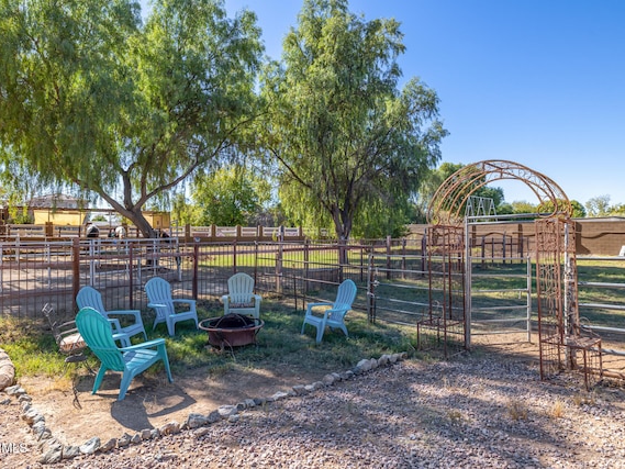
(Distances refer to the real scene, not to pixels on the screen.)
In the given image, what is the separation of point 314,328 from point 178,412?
3309mm

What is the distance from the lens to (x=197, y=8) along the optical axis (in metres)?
13.7

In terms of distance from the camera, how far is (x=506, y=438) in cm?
337

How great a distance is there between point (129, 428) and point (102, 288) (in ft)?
19.6

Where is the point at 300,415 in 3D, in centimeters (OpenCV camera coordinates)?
(-11, 162, 370)

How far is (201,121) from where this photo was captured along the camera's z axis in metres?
13.4

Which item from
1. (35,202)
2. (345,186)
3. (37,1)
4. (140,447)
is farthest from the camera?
(345,186)

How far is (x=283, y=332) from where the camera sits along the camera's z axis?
21.6 ft

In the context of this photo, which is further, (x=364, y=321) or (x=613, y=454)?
(x=364, y=321)

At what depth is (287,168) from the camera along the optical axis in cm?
1652

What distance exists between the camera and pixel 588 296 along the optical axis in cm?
1089

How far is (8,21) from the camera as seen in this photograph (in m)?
9.78

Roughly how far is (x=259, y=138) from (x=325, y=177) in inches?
118

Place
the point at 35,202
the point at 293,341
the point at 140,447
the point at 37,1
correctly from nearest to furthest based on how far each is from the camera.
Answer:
the point at 140,447
the point at 293,341
the point at 37,1
the point at 35,202

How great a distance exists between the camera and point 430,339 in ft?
20.5

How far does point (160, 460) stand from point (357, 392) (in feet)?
6.77

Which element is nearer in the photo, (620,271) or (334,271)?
(334,271)

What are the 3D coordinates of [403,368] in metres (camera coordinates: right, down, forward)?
(1.12, 1.64, 5.12)

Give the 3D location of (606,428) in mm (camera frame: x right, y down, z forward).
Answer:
(2486, 1644, 3578)

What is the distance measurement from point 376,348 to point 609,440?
2.82 meters

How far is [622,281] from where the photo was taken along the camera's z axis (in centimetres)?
1380

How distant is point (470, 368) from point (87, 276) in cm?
1012

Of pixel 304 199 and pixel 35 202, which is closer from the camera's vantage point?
pixel 35 202
